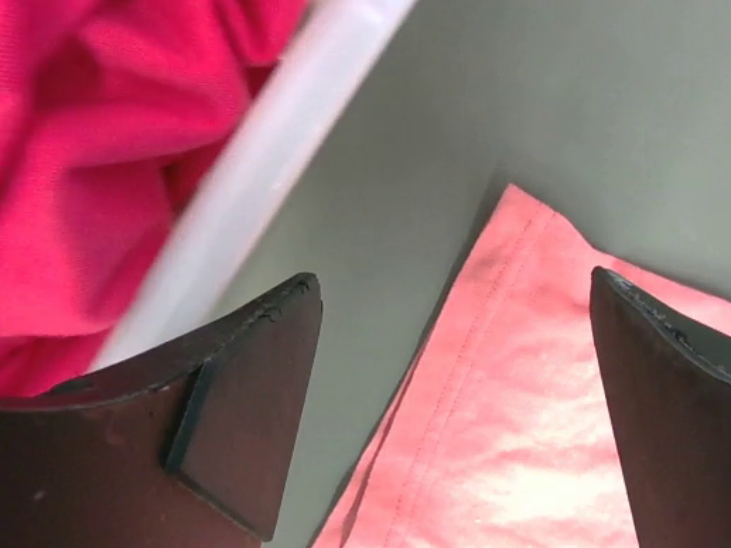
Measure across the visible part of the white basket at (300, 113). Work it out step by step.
Physical size ≈ 1.4 cm
Opposite edges: (257, 97), (322, 140)
Apparent size = √((322 - 257)² + (140 - 97)²) = 78 px
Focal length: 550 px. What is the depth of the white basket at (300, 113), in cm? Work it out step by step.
Depth = focal length × physical size / apparent size = 550 × 1.4 / 78 = 9.9 cm
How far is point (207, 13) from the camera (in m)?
0.090
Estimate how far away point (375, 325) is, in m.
0.213
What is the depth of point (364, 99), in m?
0.205
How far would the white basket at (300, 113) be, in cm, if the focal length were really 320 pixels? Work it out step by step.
Depth = focal length × physical size / apparent size = 320 × 1.4 / 78 = 5.7 cm
